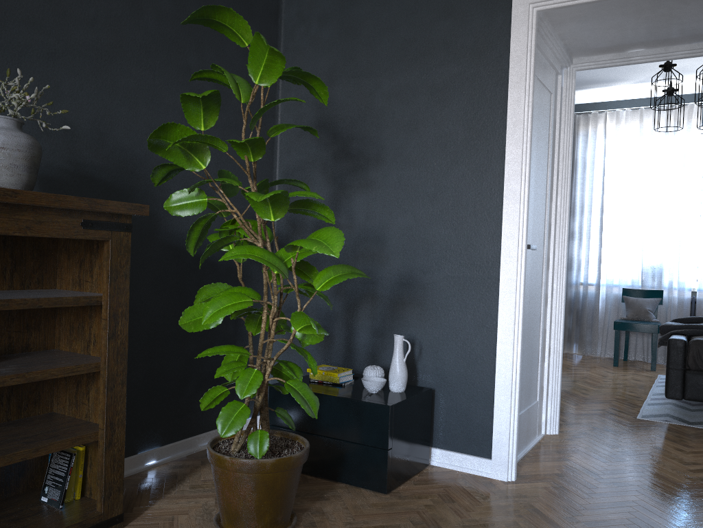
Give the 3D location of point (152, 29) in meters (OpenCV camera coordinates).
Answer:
(-0.90, -1.10, 2.73)

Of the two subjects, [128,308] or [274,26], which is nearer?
[128,308]

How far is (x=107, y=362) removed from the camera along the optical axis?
6.93 feet

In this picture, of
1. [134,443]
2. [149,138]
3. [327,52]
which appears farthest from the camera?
[327,52]

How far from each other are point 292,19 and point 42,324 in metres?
2.20

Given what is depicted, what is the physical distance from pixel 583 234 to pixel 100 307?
6.06 m

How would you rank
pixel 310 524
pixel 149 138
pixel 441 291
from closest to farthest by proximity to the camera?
pixel 149 138
pixel 310 524
pixel 441 291

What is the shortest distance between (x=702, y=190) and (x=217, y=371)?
20.0 feet

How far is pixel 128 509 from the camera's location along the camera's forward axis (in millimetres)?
2363

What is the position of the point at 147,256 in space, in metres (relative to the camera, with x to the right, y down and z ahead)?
(-0.93, -0.08, 2.77)

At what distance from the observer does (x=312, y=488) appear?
2.65m

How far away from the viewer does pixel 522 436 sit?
10.6 ft

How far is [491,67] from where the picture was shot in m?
2.90

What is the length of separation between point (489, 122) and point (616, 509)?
1801 millimetres

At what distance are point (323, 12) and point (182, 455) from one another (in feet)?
8.10

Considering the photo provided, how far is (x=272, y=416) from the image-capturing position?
2905 millimetres

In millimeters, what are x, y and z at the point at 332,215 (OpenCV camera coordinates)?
(-73, -225, 2355)

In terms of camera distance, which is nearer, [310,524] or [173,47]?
[310,524]

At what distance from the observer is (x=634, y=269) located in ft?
22.0

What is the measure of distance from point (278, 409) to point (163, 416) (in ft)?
2.73

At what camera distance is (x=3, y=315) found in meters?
2.17

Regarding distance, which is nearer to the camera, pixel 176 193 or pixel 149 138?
pixel 149 138

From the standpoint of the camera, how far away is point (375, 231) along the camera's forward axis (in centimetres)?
322
